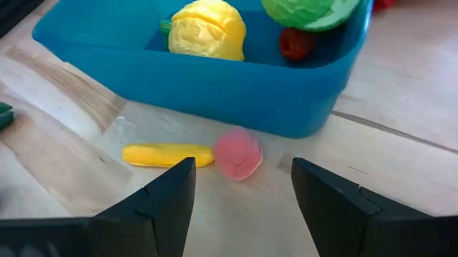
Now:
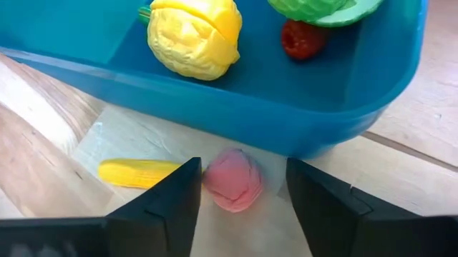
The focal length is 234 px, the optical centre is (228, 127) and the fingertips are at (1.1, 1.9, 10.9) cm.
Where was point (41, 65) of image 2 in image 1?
[80, 58]
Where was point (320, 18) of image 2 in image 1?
[308, 24]
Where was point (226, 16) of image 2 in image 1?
[233, 24]
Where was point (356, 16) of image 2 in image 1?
[335, 21]
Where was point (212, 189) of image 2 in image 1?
[217, 163]
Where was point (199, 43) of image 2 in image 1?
[212, 43]
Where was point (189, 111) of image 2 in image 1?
[199, 95]
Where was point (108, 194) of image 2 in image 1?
[129, 175]
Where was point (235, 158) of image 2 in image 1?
[239, 133]
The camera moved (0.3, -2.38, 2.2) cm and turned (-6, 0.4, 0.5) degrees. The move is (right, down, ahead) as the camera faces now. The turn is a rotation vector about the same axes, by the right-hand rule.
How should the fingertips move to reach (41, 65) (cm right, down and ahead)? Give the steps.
Same point in image 1: (80, 58)
Lens distortion: small
Corrected for the turn = (80, 58) rotated by (6, -0.4, -0.5) degrees = (71, 31)
Shift in y = 31 - 65 = -34 px
Pixels from centre = 31 - 127 = -96 px
Depth = (focal length * move down - pixels from centre * move ahead) / shift = (234 * (-2.38) - (-96) * 2.2) / (-34) = (-556.92 - (-211.2)) / (-34) = -345.72 / (-34) = 10.2 cm
Right of the camera = (x - centre x) * depth / focal length = (41 - 228) * 10.2 / 234 = -8.2 cm
Down from the camera = (y - centre y) * depth / focal length = (65 - 127) * 10.2 / 234 = -2.7 cm
From the fingertips = (right, down, depth) - fingertips = (-8.2, -2.7, 10.2) - (1.1, 1.9, 10.9) = (-9.3, -4.6, -0.7) cm
Between the fingers? no
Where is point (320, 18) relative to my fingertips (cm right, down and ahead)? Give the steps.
Same point in image 1: (308, 24)
Lens distortion: small
Corrected for the turn = (308, 24) rotated by (6, -0.4, -0.5) degrees = (309, -7)
Shift in y = -7 - 18 = -25 px
Pixels from centre = -7 - 127 = -134 px
Depth = (focal length * move down - pixels from centre * move ahead) / shift = (234 * (-2.38) - (-134) * 2.2) / (-25) = (-556.92 - (-294.8)) / (-25) = -262.12 / (-25) = 10.5 cm
Right of the camera = (x - centre x) * depth / focal length = (320 - 228) * 10.5 / 234 = 4.1 cm
Down from the camera = (y - centre y) * depth / focal length = (18 - 127) * 10.5 / 234 = -4.9 cm
From the fingertips = (right, down, depth) - fingertips = (4.1, -4.9, 10.5) - (1.1, 1.9, 10.9) = (3.0, -6.8, -0.4) cm
Between the fingers? no
